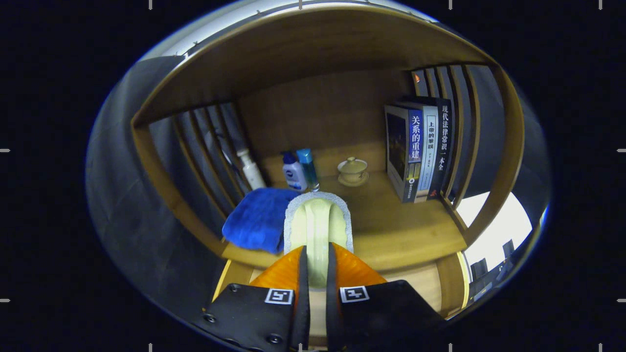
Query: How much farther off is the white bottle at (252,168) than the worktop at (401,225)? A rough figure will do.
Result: Estimated 149 mm.
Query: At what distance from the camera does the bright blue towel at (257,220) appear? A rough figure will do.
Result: Around 336 mm.
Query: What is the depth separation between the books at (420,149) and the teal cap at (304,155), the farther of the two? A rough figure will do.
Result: Looks like 150 mm.
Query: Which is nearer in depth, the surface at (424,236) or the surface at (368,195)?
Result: Going with the surface at (424,236).
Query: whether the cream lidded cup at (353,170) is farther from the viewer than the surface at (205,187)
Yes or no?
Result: yes
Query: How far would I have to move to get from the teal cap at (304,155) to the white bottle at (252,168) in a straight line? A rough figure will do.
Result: It comes to 172 mm.
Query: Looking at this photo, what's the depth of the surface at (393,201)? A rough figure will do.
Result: I'd say 377 mm.
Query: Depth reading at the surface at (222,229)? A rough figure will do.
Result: Roughly 330 mm from the viewpoint.
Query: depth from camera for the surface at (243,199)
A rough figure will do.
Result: The surface at (243,199) sits about 393 mm away.
